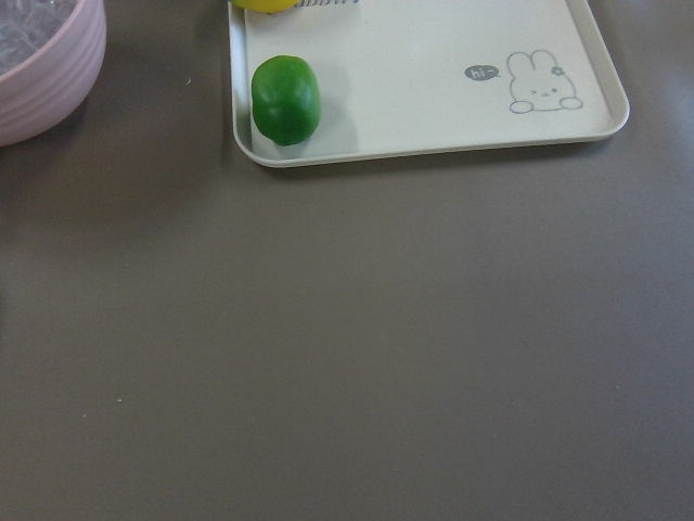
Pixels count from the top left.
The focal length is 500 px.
whether the surface at [286, 495] is farther from the viewer than the surface at [392, 26]
Write 1 for yes and 0 for no.

0

What's the camera depth reading for the surface at [146, 38], in m?

0.426

What is the distance between the surface at [286, 495] and the surface at [349, 138], measured point to point, in m?

0.254

Tell me if the surface at [436, 287] is beyond 0.7 metres from the camera. Write 1 for yes and 0 for no.

0

Tell me the distance from the camera to the surface at [271, 303]. In m, please.

0.341

What is the depth value of the surface at [654, 201], in m?

0.375

quick q: the surface at [349, 138] under 0.9 metres from the cam? Write 1 for yes and 0 for no.

1

